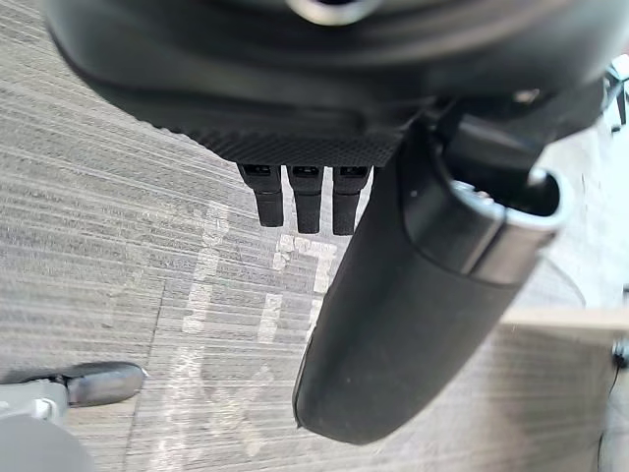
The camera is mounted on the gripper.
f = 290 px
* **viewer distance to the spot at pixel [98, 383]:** 0.486m
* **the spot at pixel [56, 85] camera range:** 0.488m
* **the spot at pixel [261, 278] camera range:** 0.667m
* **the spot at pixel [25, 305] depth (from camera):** 0.447m
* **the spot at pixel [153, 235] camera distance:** 0.552m
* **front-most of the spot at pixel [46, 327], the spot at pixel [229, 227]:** the spot at pixel [46, 327]
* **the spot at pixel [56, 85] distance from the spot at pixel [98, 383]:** 0.510m
